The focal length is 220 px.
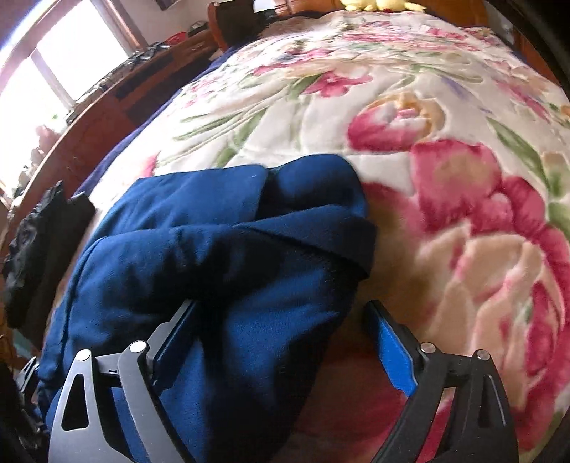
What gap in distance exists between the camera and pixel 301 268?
10.1 centimetres

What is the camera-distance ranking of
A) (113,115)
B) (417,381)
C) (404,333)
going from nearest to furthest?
1. (417,381)
2. (404,333)
3. (113,115)

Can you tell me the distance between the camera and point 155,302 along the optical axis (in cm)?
10.5

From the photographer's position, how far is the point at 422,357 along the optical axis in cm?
6.3

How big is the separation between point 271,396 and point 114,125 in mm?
1221

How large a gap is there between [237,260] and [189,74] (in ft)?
4.82

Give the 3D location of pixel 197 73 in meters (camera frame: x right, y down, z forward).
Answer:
(-0.538, -1.054, 1.026)

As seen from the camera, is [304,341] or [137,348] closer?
[137,348]

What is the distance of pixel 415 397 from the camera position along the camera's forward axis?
45 millimetres

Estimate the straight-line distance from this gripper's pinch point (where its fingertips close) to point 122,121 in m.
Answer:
1.20

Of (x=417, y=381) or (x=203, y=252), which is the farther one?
(x=203, y=252)

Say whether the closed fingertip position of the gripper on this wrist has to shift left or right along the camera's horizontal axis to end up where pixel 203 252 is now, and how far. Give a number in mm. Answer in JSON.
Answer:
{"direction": "left", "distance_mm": 39}

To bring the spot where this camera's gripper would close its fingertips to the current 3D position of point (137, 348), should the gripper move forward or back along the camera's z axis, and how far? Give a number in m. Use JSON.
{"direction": "back", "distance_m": 0.064}

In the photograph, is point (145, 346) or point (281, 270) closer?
point (145, 346)

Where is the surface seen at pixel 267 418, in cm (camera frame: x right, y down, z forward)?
(-0.8, 7.9, 8.2)

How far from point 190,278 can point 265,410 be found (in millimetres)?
72

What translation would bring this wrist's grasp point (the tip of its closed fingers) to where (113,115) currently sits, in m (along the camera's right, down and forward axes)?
(-0.824, -0.655, 0.591)

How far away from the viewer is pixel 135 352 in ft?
0.20

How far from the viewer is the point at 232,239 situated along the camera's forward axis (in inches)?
4.01

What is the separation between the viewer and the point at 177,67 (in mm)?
915

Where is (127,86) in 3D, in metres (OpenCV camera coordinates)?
(-0.802, -0.806, 0.730)

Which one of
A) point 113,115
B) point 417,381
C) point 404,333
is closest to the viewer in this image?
point 417,381

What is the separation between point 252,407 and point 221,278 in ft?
0.20

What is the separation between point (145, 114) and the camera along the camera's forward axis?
872 mm

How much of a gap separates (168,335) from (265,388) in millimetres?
46

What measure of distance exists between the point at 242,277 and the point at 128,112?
48.19 inches

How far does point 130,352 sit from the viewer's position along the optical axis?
0.06 meters
